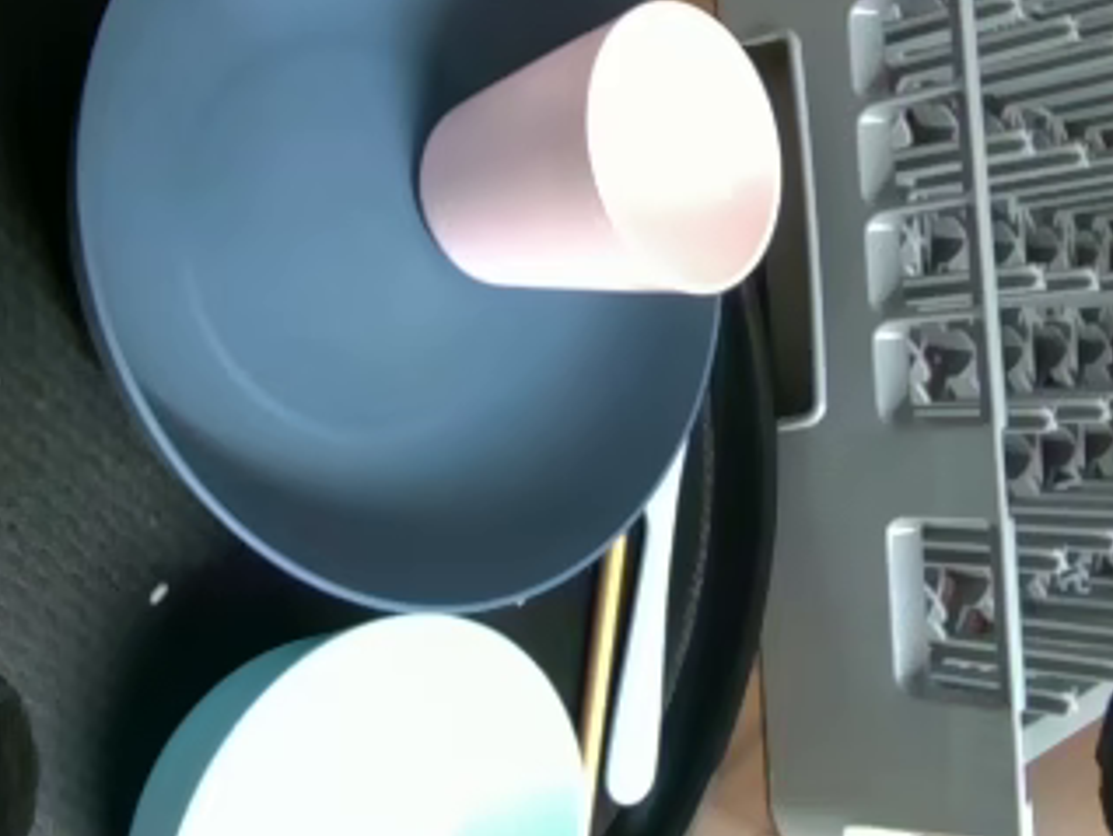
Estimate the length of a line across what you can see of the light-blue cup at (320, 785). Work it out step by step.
Actual size ≈ 11.2 cm
Edges: (148, 785), (582, 785)
Size in pixels = 582 − 148 = 434 px
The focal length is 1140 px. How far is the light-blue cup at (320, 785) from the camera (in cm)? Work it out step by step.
Distance from the camera = focal length × actual size ÷ size in pixels = 1140 × 11.2 ÷ 434 = 29.4 cm
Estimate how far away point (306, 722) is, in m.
0.287
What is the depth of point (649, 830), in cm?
37.7
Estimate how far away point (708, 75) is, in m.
0.311
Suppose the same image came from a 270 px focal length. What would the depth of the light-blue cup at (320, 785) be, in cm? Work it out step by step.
Distance from the camera = focal length × actual size ÷ size in pixels = 270 × 11.2 ÷ 434 = 7.0 cm
